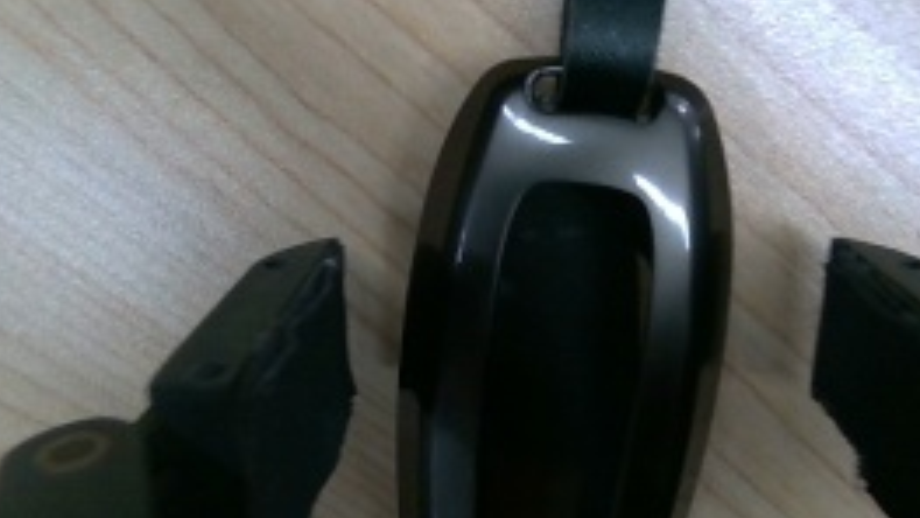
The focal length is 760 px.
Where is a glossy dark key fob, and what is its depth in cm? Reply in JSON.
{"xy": [571, 260], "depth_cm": 9.3}
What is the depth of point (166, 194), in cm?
10.9
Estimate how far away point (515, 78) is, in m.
0.090
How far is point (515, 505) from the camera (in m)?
0.102
